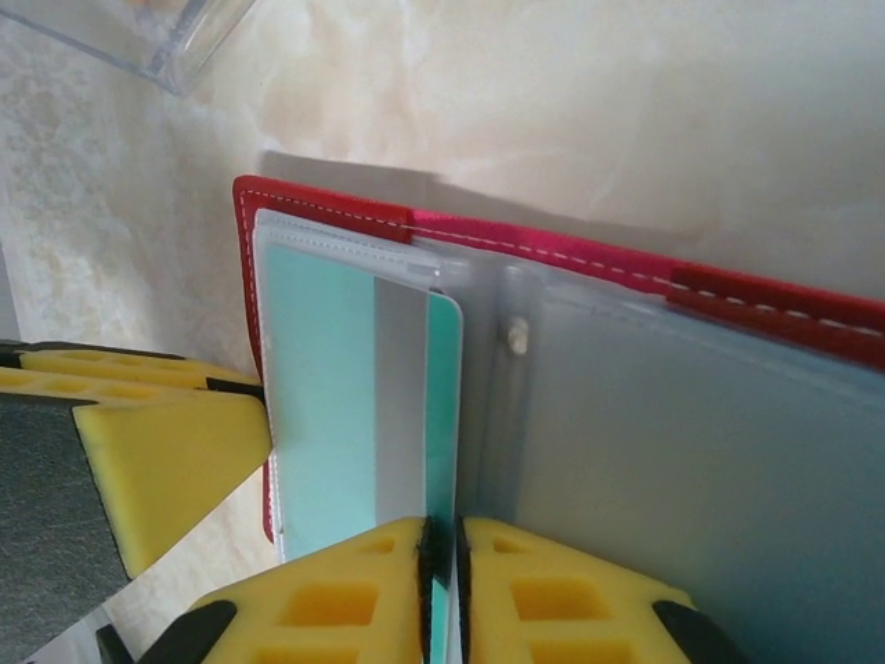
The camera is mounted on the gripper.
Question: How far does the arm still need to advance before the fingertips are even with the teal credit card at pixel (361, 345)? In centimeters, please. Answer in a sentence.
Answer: The forward distance from the fingertips along the tool axis to the teal credit card at pixel (361, 345) is 1.7 centimeters.

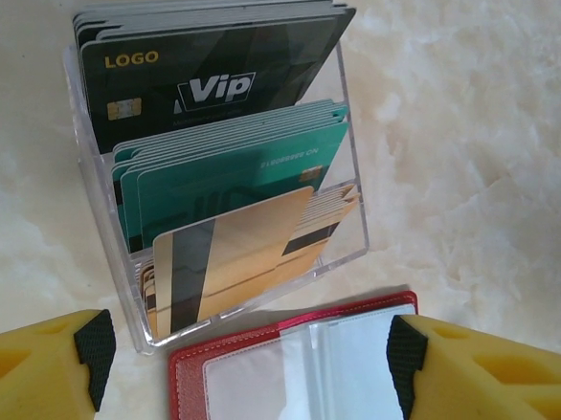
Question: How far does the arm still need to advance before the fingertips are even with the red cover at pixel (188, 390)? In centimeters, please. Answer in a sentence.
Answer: The forward distance from the fingertips along the tool axis to the red cover at pixel (188, 390) is 4.5 centimeters.

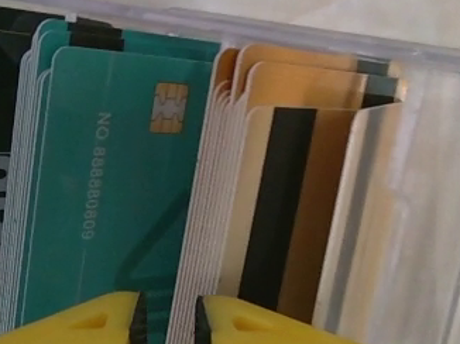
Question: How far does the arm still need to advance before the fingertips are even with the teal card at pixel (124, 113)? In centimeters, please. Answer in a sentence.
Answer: The forward distance from the fingertips along the tool axis to the teal card at pixel (124, 113) is 3.3 centimeters.

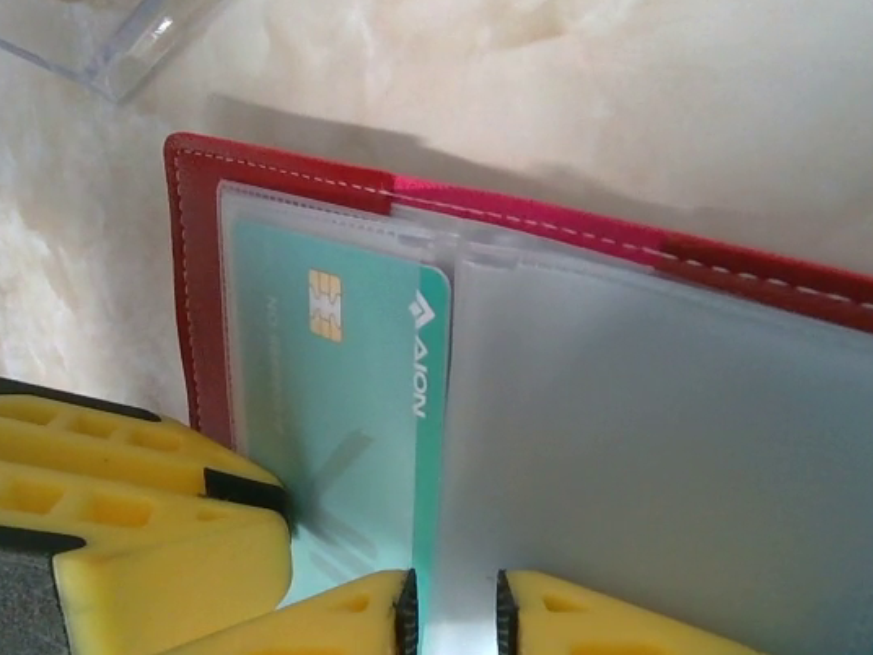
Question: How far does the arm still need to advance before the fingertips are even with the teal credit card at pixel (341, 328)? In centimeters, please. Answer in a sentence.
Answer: The forward distance from the fingertips along the tool axis to the teal credit card at pixel (341, 328) is 3.2 centimeters.

